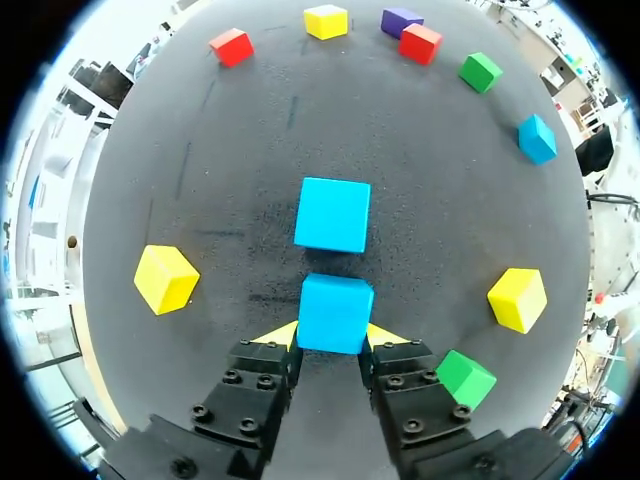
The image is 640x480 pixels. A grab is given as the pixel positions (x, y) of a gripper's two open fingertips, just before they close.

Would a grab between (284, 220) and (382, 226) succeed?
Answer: Yes

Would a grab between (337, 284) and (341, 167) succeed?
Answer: Yes

